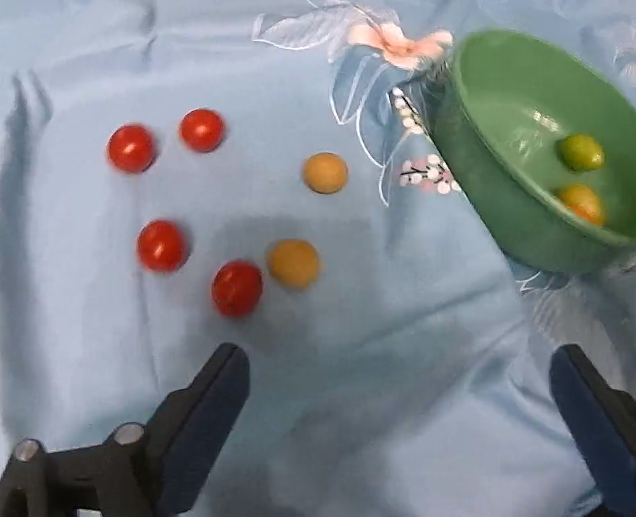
What's the range from the camera to the pale blue flower-printed cloth at pixel x=337, y=390?
(A) 87 mm
(B) 191 mm
Answer:
B
What depth does the camera see the point at x=288, y=251 at?
(A) 350 mm
(B) 216 mm
(C) 134 mm
Answer:
B
Range to the point at x=417, y=288?
(A) 370 mm
(B) 141 mm
(C) 87 mm
(D) 229 mm
Answer:
D
Tell me how far it is between the pale blue flower-printed cloth at pixel x=337, y=390 and the point at x=387, y=421.
Answer:
29 mm.
